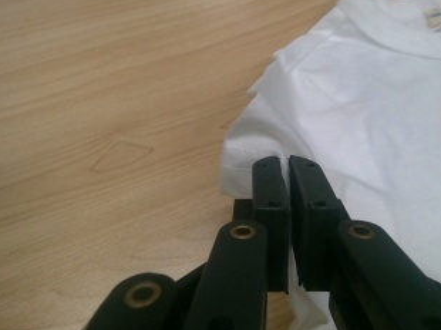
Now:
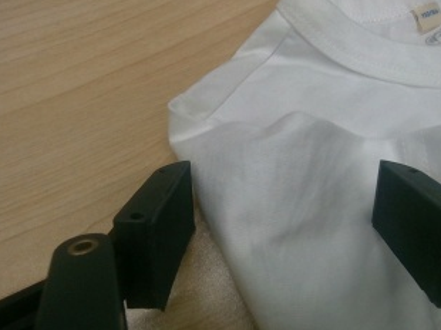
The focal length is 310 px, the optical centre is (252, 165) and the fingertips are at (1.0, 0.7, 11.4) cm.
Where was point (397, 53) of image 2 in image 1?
[414, 36]
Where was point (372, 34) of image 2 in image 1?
[398, 24]
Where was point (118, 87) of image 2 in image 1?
[232, 48]
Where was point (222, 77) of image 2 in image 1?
[304, 43]
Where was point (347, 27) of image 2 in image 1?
[383, 19]
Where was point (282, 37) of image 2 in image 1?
[339, 23]
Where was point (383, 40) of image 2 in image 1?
[405, 28]
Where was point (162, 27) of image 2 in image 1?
[256, 14]
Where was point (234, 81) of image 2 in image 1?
[309, 47]
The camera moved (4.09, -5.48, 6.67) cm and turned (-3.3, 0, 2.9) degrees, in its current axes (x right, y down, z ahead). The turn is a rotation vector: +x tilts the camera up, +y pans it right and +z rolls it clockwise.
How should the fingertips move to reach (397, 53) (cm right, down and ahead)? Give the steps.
In image 1: (414, 36)
Lens distortion: small
Without the rotation = (414, 36) rotated by (3.3, 0, -2.9) degrees = (411, 6)
Parallax in y = 6 - 53 = -47 px
Pixels from centre = 6 - 165 = -159 px
Depth = (focal length · move down - pixels from centre · move ahead) / parallax = (310 · (-5.48) - (-159) · 6.67) / (-47) = (-1698.8 - (-1060.53)) / (-47) = -638.27 / (-47) = 13.6 cm
Right of the camera = (x - centre x) · depth / focal length = (397 - 252) · 13.6 / 310 = 6.4 cm
Down from the camera = (y - centre y) · depth / focal length = (53 - 165) · 13.6 / 310 = -4.9 cm
Offset = (right, down, depth) - fingertips = (6.4, -4.9, 13.6) - (1.0, 0.7, 11.4) = (5.4, -5.6, 2.2) cm
Between the fingers? no
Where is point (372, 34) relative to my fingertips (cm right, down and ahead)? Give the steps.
In image 1: (398, 24)
Lens distortion: small
Without the rotation = (398, 24) rotated by (3.3, 0, -2.9) degrees = (394, -6)
Parallax in y = -6 - 34 = -40 px
Pixels from centre = -6 - 165 = -171 px
Depth = (focal length · move down - pixels from centre · move ahead) / parallax = (310 · (-5.48) - (-171) · 6.67) / (-40) = (-1698.8 - (-1140.57)) / (-40) = -558.23 / (-40) = 14.0 cm
Right of the camera = (x - centre x) · depth / focal length = (372 - 252) · 14.0 / 310 = 5.4 cm
Down from the camera = (y - centre y) · depth / focal length = (34 - 165) · 14.0 / 310 = -5.9 cm
Offset = (right, down, depth) - fingertips = (5.4, -5.9, 14.0) - (1.0, 0.7, 11.4) = (4.4, -6.6, 2.6) cm
Between the fingers? no
